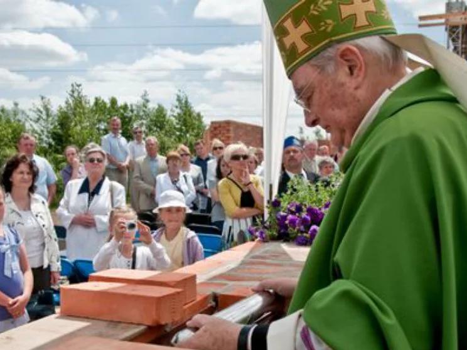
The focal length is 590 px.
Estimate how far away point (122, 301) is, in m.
1.551
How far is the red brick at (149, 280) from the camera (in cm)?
169.0
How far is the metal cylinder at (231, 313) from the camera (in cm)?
152.2
